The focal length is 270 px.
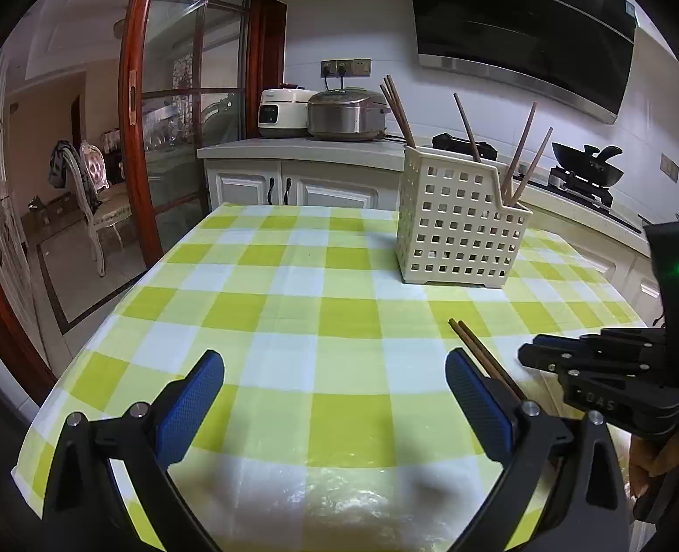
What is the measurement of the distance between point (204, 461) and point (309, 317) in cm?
15.9

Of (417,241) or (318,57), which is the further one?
(318,57)

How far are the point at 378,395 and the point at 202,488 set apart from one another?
14.0cm

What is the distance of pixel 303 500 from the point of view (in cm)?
11.6

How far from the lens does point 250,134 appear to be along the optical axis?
124.6 cm

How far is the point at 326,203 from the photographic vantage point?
0.794 m

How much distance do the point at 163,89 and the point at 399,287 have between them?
3.855 feet

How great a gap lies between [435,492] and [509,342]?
0.169 m

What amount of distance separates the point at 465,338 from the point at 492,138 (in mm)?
1092

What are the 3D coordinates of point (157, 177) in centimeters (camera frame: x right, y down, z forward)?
(-74.9, -41.0, 88.1)

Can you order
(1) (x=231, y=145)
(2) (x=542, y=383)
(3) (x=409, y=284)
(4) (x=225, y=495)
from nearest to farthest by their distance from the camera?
(4) (x=225, y=495) → (2) (x=542, y=383) → (3) (x=409, y=284) → (1) (x=231, y=145)

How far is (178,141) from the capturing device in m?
0.919

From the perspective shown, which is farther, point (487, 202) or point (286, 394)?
point (487, 202)

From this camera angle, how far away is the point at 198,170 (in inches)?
43.29

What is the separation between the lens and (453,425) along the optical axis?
0.161 m

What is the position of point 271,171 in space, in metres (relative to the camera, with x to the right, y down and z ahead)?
(-0.220, -0.337, 0.813)

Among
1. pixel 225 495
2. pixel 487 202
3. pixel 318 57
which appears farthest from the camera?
pixel 318 57

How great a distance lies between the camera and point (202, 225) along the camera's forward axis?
1.427 feet

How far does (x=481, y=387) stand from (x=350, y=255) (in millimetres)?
288

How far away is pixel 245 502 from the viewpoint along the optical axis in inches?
4.32

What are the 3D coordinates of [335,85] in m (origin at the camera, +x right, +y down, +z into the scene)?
(-0.017, -0.929, 1.090)

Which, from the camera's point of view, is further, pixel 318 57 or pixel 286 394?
pixel 318 57

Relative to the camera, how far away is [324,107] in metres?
0.809
